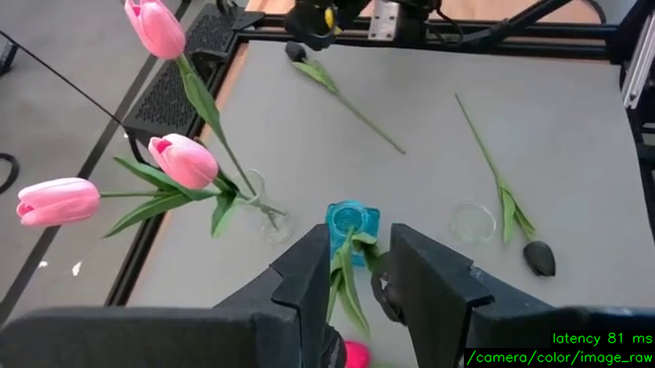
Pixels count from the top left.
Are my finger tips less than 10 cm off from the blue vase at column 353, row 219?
No.
